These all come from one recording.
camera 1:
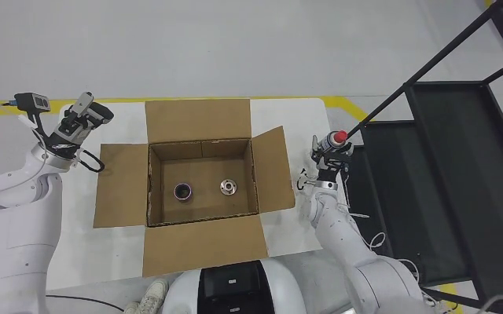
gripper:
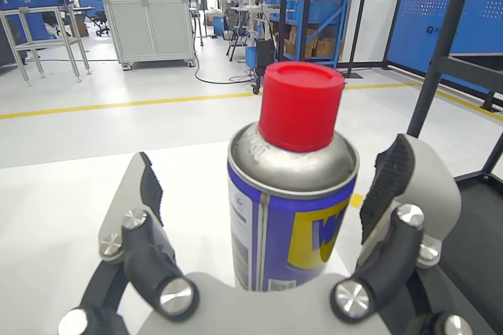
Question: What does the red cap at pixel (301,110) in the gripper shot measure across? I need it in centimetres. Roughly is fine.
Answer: That'd be about 3 cm.

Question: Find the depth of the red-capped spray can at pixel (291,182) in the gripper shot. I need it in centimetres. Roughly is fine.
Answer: Depth: 9 cm.

